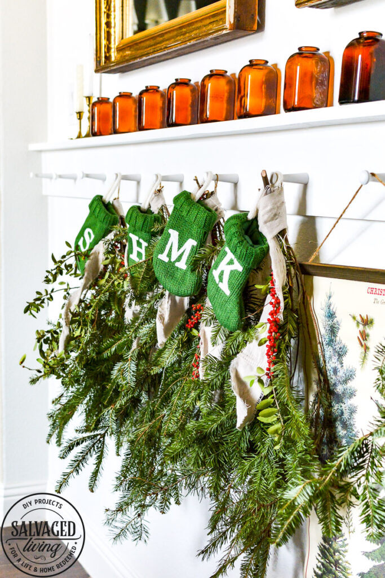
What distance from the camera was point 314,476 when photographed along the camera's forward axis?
2.46 ft

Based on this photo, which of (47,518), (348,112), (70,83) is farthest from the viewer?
(47,518)

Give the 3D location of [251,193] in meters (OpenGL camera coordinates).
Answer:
(0.10, 0.17, -1.04)

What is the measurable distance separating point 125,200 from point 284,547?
0.89 metres

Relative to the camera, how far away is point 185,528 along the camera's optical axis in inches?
52.5

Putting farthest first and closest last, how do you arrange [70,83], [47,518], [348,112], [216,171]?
[47,518], [70,83], [216,171], [348,112]

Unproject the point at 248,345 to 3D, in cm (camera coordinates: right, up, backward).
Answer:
(8, -8, -87)

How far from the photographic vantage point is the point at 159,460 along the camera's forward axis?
116 cm

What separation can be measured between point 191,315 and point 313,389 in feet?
0.96

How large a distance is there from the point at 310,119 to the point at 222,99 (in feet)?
0.96

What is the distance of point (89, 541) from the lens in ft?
6.05

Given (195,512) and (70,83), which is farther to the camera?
(70,83)

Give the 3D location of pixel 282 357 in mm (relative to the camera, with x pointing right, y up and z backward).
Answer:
(128, -96, -841)

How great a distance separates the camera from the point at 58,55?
1.95 meters

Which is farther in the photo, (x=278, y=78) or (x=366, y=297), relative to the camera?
(x=278, y=78)

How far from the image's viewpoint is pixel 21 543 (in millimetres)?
2031

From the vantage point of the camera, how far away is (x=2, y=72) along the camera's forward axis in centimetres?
195

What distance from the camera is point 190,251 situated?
3.25 ft

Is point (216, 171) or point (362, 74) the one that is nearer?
point (362, 74)

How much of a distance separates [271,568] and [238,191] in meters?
0.67

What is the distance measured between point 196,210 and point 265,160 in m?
0.15

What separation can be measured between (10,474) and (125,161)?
1297mm

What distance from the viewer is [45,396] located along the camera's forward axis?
85.0 inches
